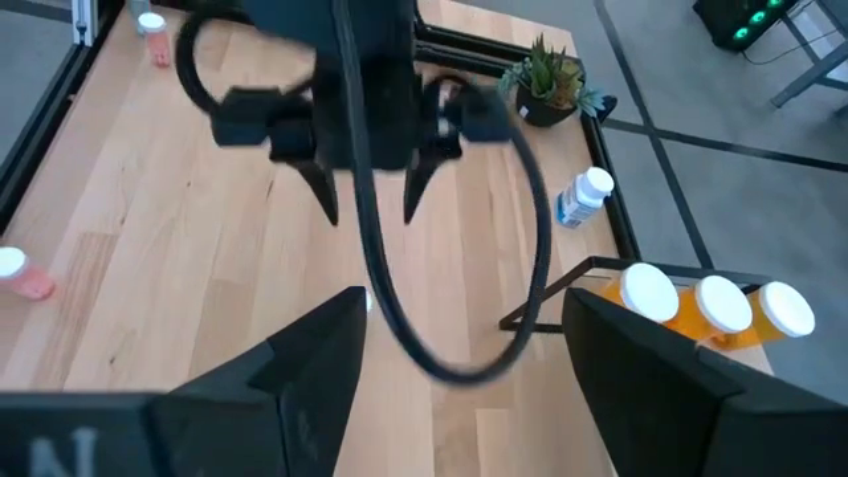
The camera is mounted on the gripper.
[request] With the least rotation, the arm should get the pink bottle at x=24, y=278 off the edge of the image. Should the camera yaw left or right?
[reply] right
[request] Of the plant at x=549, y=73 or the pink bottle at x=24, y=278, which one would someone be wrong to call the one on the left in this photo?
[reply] the plant
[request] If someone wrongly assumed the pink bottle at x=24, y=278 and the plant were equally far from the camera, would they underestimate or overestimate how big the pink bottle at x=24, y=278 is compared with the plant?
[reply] overestimate
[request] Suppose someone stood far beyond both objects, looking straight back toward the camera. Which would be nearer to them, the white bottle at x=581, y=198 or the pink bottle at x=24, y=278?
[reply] the white bottle
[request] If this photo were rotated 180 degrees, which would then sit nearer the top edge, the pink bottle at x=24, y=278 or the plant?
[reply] the pink bottle
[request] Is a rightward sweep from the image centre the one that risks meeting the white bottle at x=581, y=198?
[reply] yes
